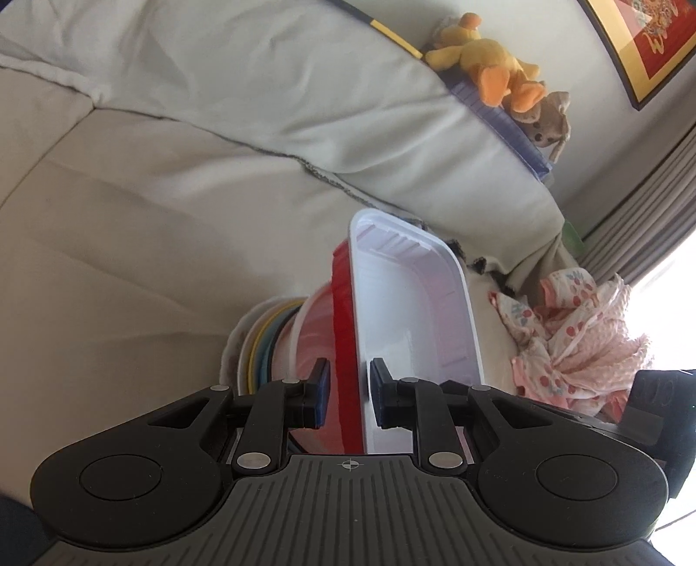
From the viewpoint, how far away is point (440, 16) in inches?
21.45

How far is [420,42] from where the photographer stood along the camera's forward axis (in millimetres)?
600

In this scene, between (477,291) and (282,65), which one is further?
(477,291)

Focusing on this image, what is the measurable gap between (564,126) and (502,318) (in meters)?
0.46

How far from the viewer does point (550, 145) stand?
1.836 feet

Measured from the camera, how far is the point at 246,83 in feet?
1.42

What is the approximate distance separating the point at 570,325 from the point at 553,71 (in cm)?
71.1

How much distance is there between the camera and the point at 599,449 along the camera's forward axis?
5.1cm

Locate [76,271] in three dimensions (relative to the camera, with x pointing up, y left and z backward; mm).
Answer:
(16, 254, -224)

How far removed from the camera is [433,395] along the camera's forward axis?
8.9 cm

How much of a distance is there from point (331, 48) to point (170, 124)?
27.7 cm

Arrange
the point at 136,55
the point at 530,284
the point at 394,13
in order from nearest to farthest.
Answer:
the point at 136,55 → the point at 394,13 → the point at 530,284

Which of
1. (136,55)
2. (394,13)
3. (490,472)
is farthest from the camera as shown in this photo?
(394,13)

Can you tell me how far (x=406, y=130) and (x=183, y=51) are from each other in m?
0.42

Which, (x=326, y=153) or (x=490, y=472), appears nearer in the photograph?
(x=490, y=472)

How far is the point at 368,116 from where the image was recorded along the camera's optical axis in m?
0.51

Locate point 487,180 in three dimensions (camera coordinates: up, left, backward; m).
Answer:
(0.240, -0.307, -0.652)

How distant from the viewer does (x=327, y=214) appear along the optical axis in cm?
49.7

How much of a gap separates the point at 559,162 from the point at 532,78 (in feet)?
1.83

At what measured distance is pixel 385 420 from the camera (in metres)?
0.10

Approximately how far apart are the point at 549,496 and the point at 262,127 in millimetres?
574

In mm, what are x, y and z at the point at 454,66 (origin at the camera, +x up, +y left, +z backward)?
(414, -197, -486)

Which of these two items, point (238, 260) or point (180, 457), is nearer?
point (180, 457)
